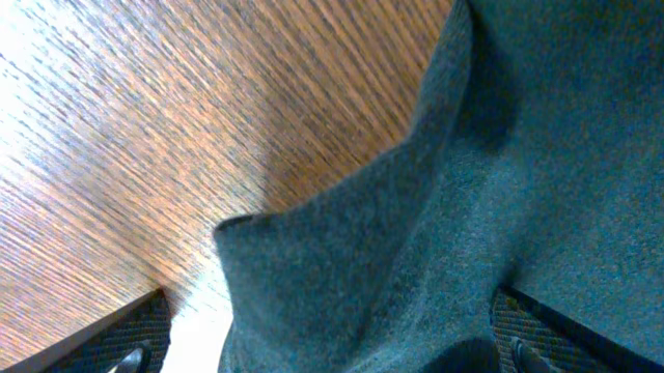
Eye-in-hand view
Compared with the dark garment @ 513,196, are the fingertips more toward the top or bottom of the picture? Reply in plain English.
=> The fingertips are closer to the bottom edge than the dark garment @ 513,196.
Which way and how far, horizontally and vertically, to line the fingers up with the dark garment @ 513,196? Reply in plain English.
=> For a straight-on approach to the dark garment @ 513,196, shift the end effector 4.5 cm right and 3.4 cm up.
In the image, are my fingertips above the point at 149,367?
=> Yes.
